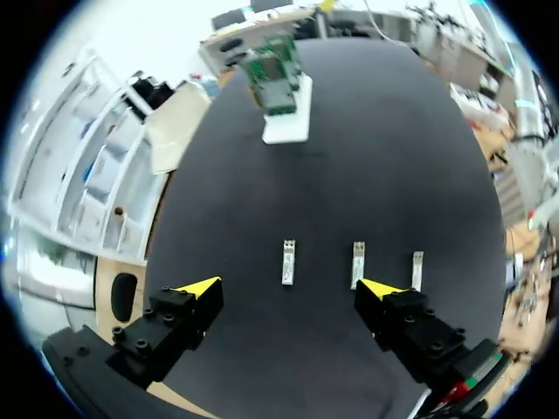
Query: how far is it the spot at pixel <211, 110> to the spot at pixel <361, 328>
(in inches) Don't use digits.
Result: twenty-three inches
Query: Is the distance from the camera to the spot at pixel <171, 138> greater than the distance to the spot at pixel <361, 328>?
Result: yes
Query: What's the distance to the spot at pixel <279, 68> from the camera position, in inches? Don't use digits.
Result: eight inches
